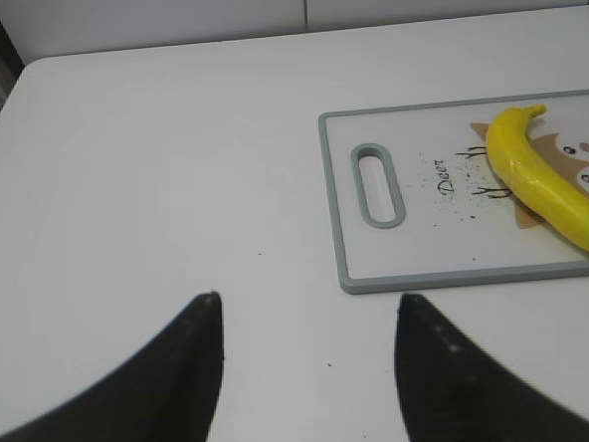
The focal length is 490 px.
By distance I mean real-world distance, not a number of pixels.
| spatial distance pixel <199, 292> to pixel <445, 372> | 34.4 centimeters |
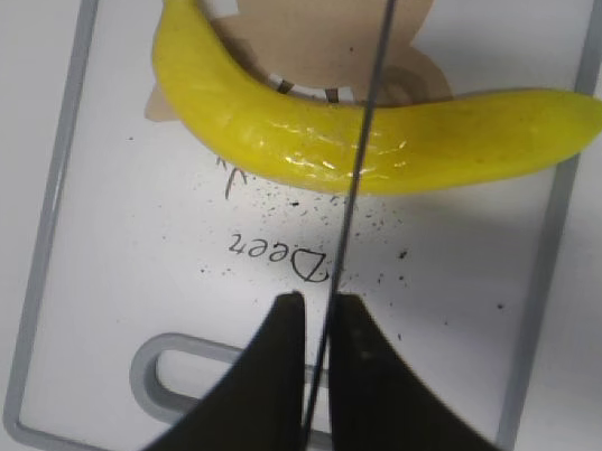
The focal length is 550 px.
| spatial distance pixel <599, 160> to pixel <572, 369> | 8.9 centimeters |
